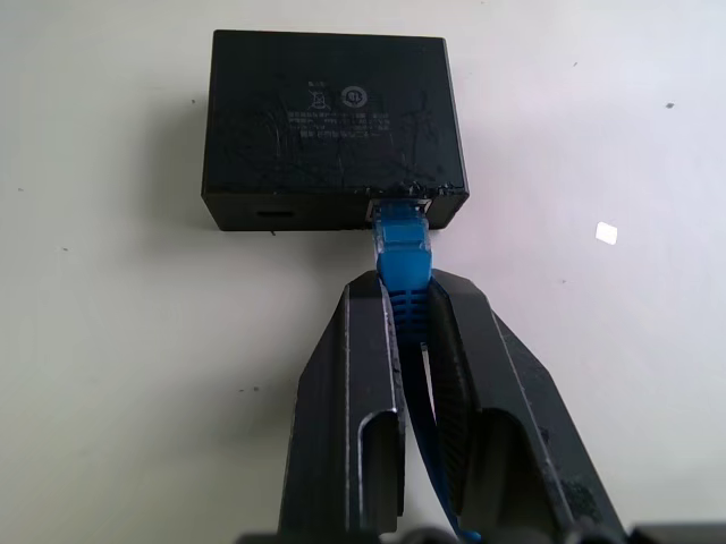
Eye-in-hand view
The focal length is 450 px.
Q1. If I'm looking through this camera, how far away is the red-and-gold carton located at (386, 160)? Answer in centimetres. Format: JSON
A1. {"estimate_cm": null}

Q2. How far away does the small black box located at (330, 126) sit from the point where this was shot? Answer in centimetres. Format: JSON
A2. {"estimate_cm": 9.6}

